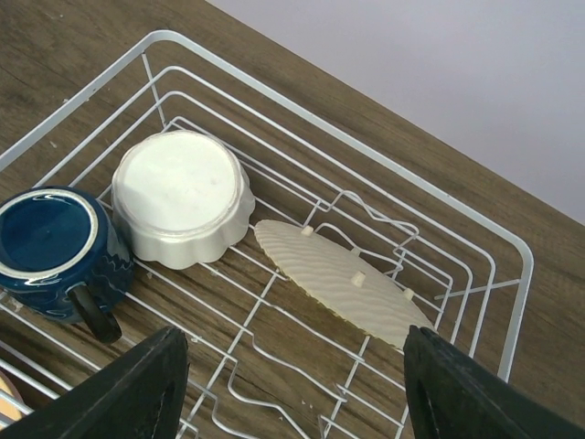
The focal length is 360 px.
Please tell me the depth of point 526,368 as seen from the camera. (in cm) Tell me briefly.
Relative to the camera, point 526,368 sits at a depth of 39.7cm.
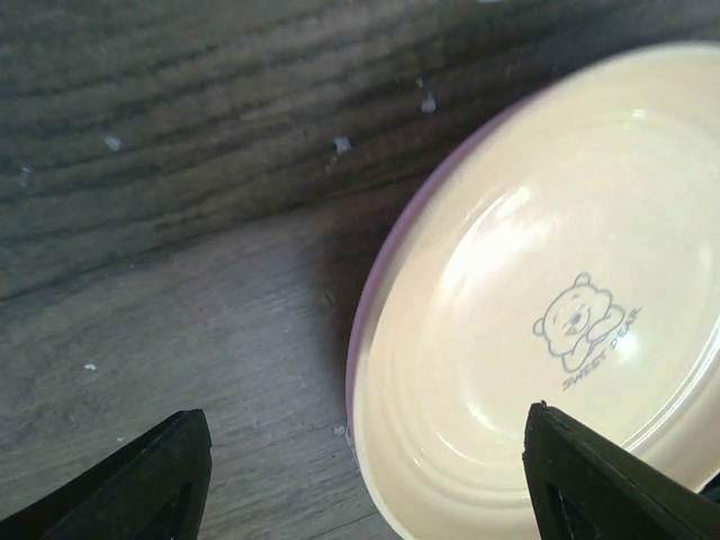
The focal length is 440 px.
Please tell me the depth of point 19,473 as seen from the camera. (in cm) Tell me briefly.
Relative to the camera, point 19,473 sits at a depth of 14.9cm.
